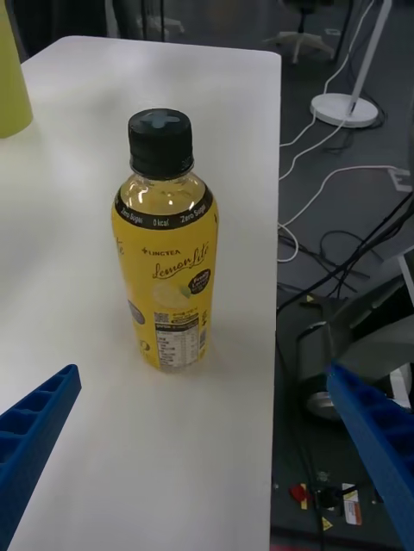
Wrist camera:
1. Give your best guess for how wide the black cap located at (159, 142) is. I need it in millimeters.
29 mm
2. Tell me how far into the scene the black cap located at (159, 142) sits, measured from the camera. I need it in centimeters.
15.1 cm
